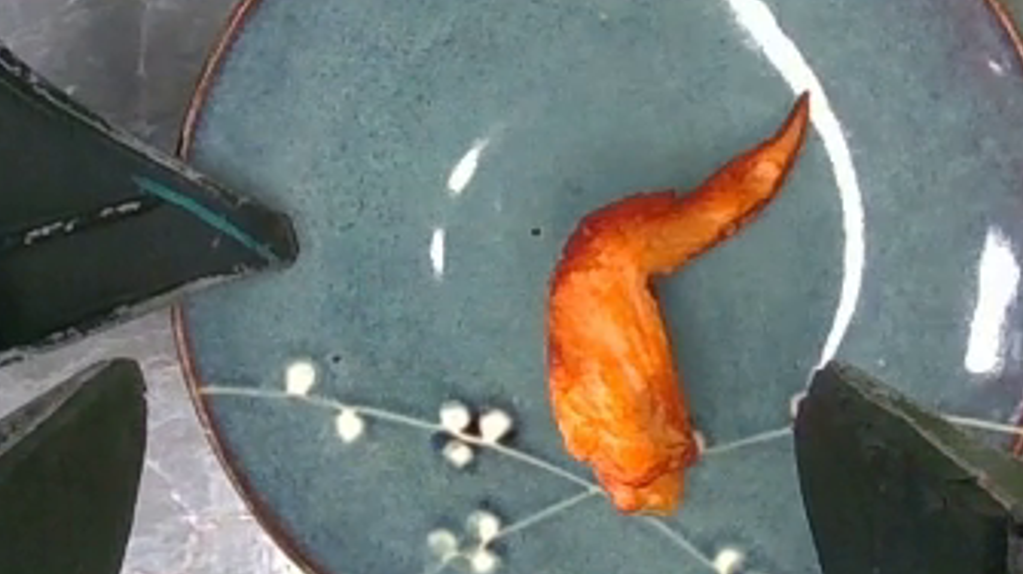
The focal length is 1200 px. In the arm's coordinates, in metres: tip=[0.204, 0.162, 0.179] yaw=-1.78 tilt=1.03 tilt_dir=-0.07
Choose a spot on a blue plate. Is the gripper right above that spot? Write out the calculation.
Blue plate: at (566, 4)
Going straight down, the gripper lands at: (594, 399)
Offset right in the picture: about -0.009 m
Offset up in the picture: about 0.106 m
Picture right, in the arm's axes = (cos(yaw), sin(yaw)) = (cos(-1.78), sin(-1.78)) = (-0.208, -0.978)
Picture up, in the arm's axes = (-sin(yaw), cos(yaw)) = (0.978, -0.208)
Move = offset right * picture right + offset up * picture up = -0.009 * (-0.208, -0.978) + 0.106 * (0.978, -0.208) = (0.106, -0.013) m
Goal = tip + move = (0.204, 0.162) + (0.106, -0.013) = (0.310, 0.149) m
Distance to move = sqrt(0.106^2 + (-0.013)^2) = 0.107 m
Lined up (within 0.02 m)? 0.107 >= 0.02, so no
